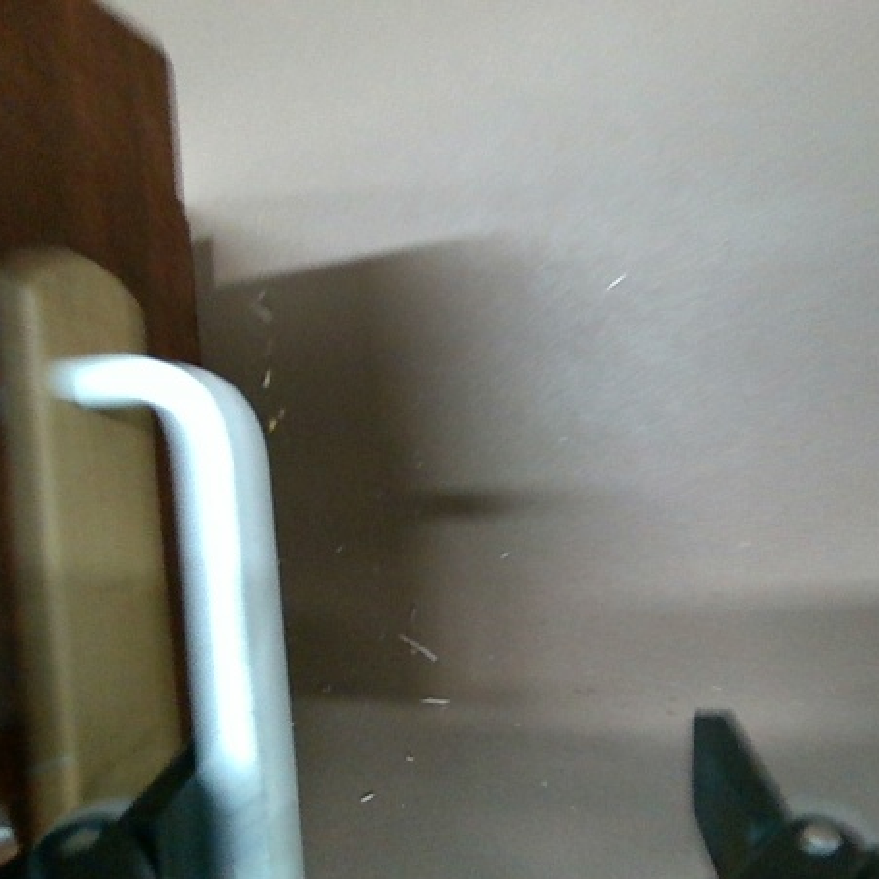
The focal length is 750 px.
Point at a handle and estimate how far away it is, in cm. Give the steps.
Location: (221, 474)
Edges: (139, 356), (302, 853)
Apparent size = sqrt((302 - 139)^2 + (853 - 356)^2) = 523 px
Real size: about 9.4 cm
Depth = focal length * real size / apparent size = 750 * 9.4 / 523 = 13.5 cm
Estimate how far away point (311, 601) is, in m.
0.299
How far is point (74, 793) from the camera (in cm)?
12.5
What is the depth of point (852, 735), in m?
0.238
